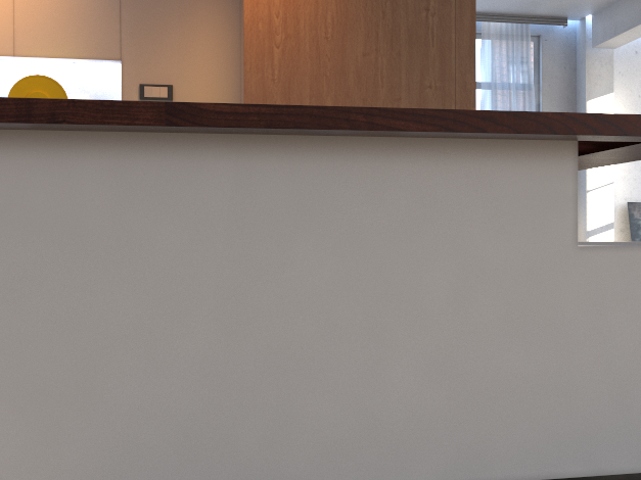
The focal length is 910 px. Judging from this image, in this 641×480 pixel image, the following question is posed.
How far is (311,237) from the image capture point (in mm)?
2027

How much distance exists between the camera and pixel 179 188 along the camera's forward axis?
199 cm

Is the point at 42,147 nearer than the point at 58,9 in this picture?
Yes

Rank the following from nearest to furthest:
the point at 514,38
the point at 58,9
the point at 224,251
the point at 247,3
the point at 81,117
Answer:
the point at 81,117 → the point at 224,251 → the point at 247,3 → the point at 58,9 → the point at 514,38

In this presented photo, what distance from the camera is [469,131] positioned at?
1.94 metres

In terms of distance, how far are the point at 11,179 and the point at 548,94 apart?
42.1 feet

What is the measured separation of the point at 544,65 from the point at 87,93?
1039 centimetres

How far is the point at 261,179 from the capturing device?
2.01m

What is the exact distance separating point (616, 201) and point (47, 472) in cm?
1322

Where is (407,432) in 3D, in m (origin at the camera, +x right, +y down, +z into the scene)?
(0.20, 0.44, 2.06)

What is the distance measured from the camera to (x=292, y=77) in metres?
4.12

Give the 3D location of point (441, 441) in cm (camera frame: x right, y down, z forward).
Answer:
(28, 46, 207)

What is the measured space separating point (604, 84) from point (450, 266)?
1248 centimetres

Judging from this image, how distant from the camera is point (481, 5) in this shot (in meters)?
13.0

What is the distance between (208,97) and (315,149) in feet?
8.91

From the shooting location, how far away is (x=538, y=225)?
2.08 meters

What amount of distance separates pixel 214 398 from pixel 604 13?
1236 cm

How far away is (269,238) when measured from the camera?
2.02m

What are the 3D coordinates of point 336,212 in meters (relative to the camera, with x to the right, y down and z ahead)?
(0.04, -0.06, 2.03)

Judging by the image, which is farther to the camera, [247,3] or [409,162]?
[247,3]

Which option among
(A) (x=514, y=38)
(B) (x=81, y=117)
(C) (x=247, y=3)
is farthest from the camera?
(A) (x=514, y=38)

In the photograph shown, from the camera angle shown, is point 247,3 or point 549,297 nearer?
point 549,297

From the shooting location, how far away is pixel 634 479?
244 centimetres
